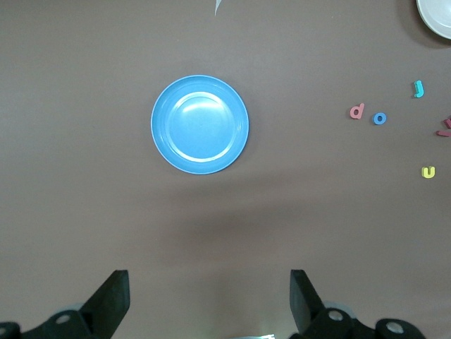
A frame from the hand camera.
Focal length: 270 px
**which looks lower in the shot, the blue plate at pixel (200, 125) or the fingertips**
In the shot, the fingertips appear lower than the blue plate at pixel (200, 125).

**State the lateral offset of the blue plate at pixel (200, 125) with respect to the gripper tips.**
Looks like 4.7 cm to the left.

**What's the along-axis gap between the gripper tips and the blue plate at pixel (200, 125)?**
I'd say 41.7 cm.

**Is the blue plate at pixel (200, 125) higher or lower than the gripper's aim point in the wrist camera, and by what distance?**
Target offset 12.4 cm up.

